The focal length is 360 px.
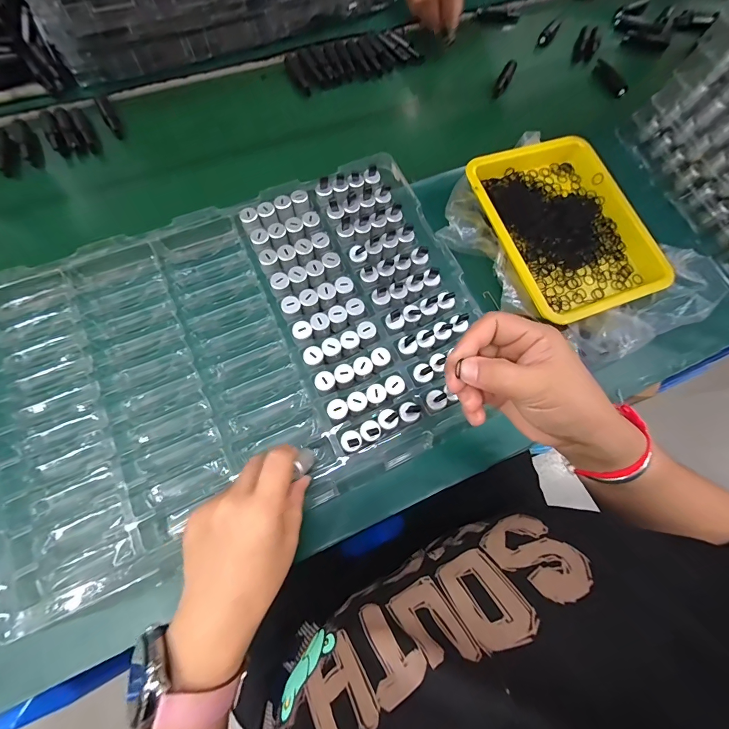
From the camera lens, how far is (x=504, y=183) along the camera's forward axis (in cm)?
43.0

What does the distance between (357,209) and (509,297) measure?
0.658 feet

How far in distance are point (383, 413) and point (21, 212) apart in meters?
0.537

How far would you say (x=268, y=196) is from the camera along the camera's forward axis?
1.376 ft

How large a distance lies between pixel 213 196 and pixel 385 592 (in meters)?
0.625

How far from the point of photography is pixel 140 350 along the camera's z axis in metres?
0.367

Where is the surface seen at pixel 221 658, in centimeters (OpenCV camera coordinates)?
(-8.6, 17.6, 21.4)

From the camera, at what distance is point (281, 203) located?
40.2 centimetres

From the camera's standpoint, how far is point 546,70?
60.3 centimetres

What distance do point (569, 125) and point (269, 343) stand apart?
0.619 metres

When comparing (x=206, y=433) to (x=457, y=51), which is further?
(x=457, y=51)

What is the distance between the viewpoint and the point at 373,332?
14.14 inches

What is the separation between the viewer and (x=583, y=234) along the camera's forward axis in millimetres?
416

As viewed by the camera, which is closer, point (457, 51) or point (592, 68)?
point (592, 68)

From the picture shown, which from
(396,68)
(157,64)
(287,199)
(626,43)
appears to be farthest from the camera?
(626,43)

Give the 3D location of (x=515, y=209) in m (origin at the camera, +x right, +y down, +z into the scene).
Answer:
(0.174, -0.179, 0.410)

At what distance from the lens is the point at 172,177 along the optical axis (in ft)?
1.801

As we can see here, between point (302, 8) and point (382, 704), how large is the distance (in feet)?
2.616

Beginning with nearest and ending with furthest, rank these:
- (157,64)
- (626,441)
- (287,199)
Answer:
(626,441) → (287,199) → (157,64)

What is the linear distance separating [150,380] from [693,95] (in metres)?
0.700

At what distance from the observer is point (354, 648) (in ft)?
0.670

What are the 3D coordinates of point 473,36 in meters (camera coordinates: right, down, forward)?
(0.189, -0.566, 0.616)
